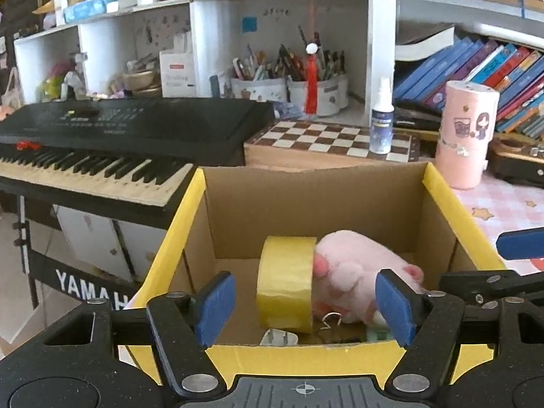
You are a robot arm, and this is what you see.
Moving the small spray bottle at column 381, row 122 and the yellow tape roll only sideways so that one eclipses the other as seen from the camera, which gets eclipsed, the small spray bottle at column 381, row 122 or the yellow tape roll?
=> the small spray bottle
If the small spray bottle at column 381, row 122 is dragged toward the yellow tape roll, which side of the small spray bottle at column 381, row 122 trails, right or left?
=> right
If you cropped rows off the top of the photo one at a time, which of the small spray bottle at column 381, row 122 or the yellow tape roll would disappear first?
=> the small spray bottle
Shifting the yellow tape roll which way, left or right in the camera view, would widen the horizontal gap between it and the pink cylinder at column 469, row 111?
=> left
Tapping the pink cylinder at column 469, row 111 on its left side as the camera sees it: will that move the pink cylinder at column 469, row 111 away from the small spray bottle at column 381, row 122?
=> yes
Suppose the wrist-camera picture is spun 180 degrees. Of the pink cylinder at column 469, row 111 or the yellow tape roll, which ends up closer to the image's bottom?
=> the pink cylinder
